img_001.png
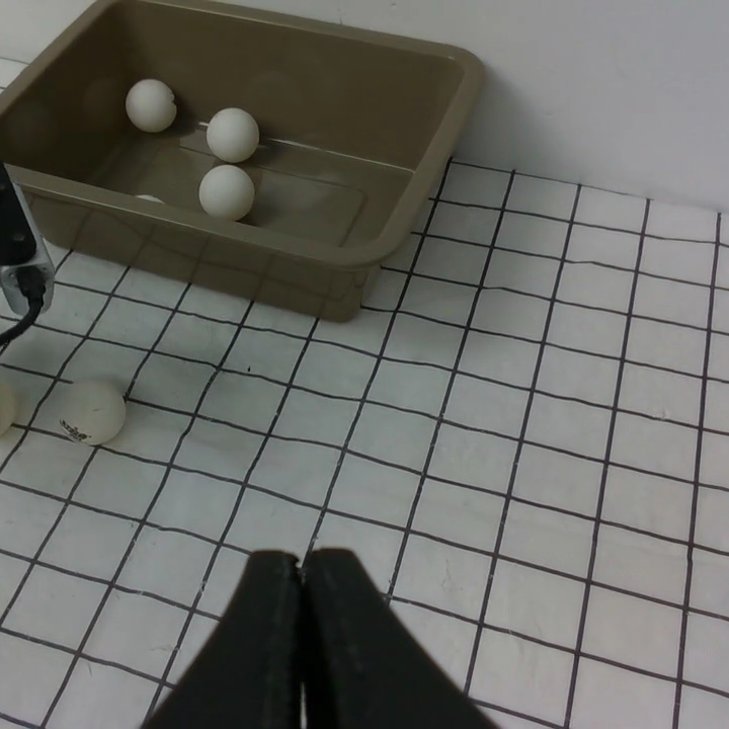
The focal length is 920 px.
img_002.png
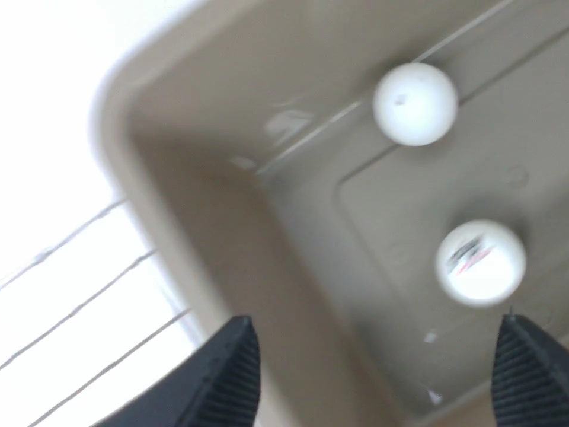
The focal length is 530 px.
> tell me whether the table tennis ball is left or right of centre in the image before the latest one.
Left
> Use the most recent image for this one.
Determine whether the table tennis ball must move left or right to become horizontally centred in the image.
Left
